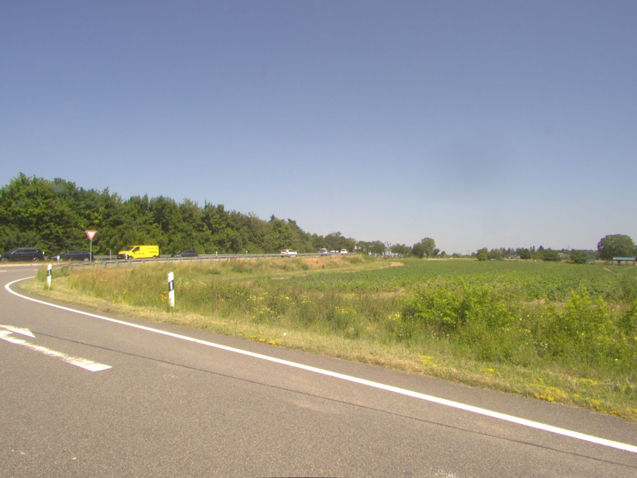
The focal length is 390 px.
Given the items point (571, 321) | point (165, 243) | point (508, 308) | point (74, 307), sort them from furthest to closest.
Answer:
point (165, 243)
point (74, 307)
point (508, 308)
point (571, 321)

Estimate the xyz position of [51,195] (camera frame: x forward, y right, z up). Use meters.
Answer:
(48.23, -33.88, 5.26)

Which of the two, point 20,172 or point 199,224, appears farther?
point 199,224

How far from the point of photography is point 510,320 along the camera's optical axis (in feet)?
27.8

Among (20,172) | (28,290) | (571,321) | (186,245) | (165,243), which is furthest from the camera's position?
(186,245)

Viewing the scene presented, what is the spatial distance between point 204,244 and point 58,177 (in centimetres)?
2469

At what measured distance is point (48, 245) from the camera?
4703 centimetres

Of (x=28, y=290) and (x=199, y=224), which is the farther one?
(x=199, y=224)

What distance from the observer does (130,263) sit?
3607 cm

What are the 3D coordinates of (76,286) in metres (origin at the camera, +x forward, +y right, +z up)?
(18.07, -11.53, -2.17)

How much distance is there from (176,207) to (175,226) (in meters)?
3.59

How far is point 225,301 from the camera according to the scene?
42.7 ft

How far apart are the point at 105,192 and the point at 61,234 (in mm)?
11644

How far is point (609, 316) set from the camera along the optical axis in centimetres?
787

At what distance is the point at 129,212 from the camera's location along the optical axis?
59.6m

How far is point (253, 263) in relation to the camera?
179ft

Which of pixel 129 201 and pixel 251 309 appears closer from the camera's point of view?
pixel 251 309

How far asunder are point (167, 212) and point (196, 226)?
5.97 m

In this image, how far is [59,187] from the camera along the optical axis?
5053cm

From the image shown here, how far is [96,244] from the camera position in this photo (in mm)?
52202

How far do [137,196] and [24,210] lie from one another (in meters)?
18.4

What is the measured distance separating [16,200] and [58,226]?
5.33m

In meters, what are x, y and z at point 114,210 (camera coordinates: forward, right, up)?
(54.95, -29.32, 3.96)
